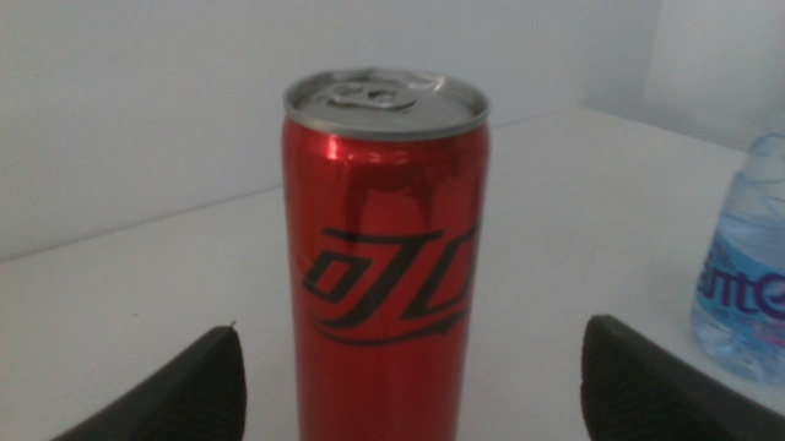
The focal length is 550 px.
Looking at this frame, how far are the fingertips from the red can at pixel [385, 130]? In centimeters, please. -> The red can at pixel [385, 130] is 5.7 centimeters away.
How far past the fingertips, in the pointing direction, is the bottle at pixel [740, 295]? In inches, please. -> 4.8 inches forward.
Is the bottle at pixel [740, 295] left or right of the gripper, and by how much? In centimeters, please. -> Approximately 15.4 centimeters to the right.
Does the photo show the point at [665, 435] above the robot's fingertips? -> No.
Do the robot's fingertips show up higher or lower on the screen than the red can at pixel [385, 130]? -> The robot's fingertips are lower in the image.
